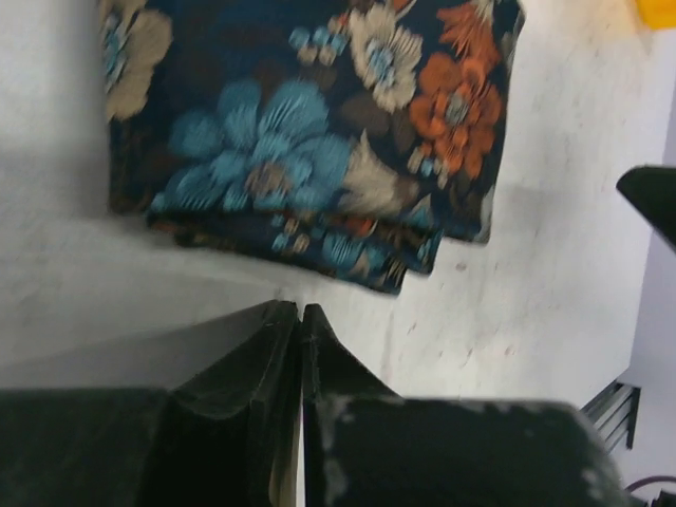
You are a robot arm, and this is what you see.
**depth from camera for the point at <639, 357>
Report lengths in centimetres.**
66.7 centimetres.

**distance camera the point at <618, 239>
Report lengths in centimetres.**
48.2 centimetres.

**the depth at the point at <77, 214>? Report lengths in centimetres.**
10.1 centimetres.

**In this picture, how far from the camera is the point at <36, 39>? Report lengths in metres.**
0.091 metres.

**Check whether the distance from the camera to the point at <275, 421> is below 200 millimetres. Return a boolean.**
True

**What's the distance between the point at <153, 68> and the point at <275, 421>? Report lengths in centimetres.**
6.7 centimetres.

